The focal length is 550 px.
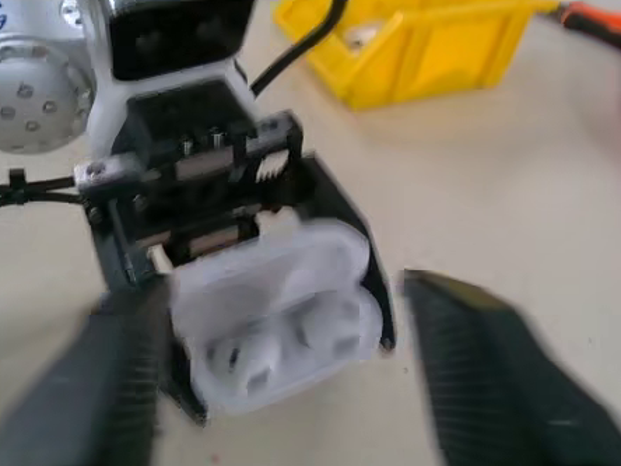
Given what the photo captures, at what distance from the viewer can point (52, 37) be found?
20.7 cm

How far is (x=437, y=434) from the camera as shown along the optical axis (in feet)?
0.290

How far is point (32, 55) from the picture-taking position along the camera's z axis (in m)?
0.205

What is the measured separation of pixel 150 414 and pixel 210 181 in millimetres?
119

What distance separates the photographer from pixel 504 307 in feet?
0.270

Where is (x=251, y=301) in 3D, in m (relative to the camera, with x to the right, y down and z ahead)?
(-0.016, 0.018, 0.146)

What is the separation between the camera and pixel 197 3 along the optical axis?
0.496 feet

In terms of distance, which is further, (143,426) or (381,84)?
(381,84)

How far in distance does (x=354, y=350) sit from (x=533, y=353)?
0.084 m

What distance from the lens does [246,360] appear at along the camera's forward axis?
148 mm

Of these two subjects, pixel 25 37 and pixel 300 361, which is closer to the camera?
pixel 300 361

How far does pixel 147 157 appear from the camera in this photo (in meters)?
0.167

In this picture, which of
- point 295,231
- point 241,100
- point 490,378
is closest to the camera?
point 490,378

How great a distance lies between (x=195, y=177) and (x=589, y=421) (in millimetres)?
142

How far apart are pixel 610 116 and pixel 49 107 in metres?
0.415

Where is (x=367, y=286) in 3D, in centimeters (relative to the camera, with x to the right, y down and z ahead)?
(1.6, 1.6, 16.3)

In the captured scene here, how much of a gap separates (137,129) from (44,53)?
0.068 metres

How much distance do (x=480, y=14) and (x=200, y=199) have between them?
0.298 meters

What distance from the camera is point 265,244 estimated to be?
0.144 m

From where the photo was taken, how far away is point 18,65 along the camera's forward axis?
0.668 ft

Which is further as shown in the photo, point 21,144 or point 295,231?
point 21,144

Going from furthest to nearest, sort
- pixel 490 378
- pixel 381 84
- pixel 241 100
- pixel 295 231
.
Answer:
pixel 381 84 → pixel 241 100 → pixel 295 231 → pixel 490 378

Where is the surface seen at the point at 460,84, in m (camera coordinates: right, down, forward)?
(0.117, -0.115, 0.447)
